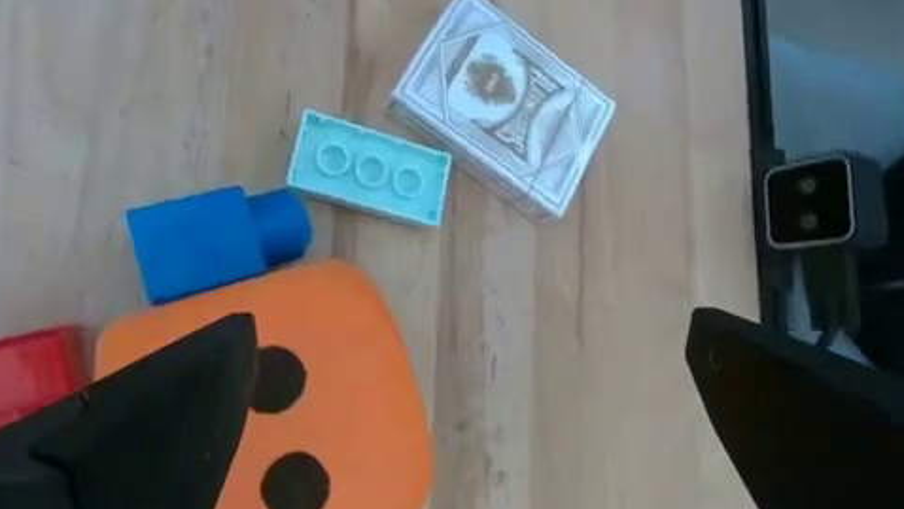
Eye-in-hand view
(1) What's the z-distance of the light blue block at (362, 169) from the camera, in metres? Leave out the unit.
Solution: 0.249
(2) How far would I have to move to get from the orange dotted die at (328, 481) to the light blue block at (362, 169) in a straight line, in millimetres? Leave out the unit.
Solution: 129
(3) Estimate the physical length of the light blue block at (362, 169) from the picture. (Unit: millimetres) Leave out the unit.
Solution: 63
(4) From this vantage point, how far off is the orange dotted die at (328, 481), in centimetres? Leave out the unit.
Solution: 15.4
